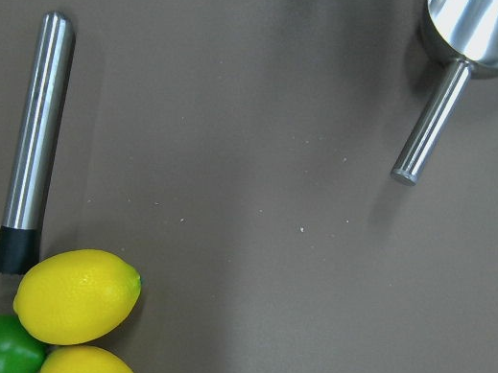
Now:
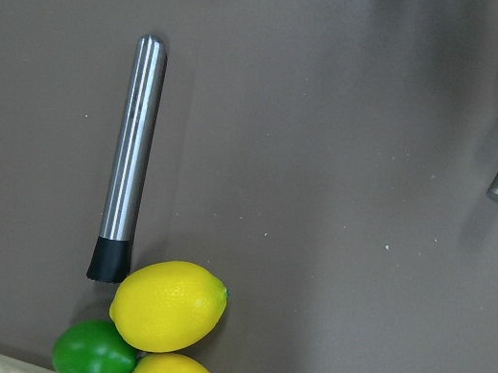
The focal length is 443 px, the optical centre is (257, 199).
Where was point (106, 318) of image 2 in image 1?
[12, 312]
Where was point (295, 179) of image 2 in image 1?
[210, 163]
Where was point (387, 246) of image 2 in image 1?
[302, 229]
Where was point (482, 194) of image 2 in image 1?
[388, 174]
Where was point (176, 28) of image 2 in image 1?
[84, 5]
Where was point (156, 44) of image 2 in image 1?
[62, 22]
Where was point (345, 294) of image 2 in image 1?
[262, 277]
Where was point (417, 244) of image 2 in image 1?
[331, 226]
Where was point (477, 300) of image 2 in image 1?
[386, 278]
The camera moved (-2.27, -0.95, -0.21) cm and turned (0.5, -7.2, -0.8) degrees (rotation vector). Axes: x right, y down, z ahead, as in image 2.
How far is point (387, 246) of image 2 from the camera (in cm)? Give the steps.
Match in image 1: (302, 229)
Lens distortion: small
With the camera's turn undone = (302, 229) rotated by (-0.5, 7.2, 0.8) degrees = (359, 235)
Disparity in x = 359 - 387 = -28 px
Pixels from centre = 359 - 257 = 102 px
Depth = (focal length * move right - pixels from centre * move ahead) / disparity = (443 * (-2.27) - 102 * (-0.21)) / (-28) = (-1005.61 - (-21.42)) / (-28) = -984.19 / (-28) = 35.1 cm
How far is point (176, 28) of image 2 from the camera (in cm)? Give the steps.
Match in image 1: (84, 5)
Lens distortion: small
With the camera's turn undone = (84, 5) rotated by (-0.5, 7.2, 0.8) degrees = (149, 15)
Disparity in x = 149 - 176 = -27 px
Pixels from centre = 149 - 257 = -108 px
Depth = (focal length * move right - pixels from centre * move ahead) / disparity = (443 * (-2.27) - (-108) * (-0.21)) / (-27) = (-1005.61 - 22.68) / (-27) = -1028.29 / (-27) = 38.1 cm
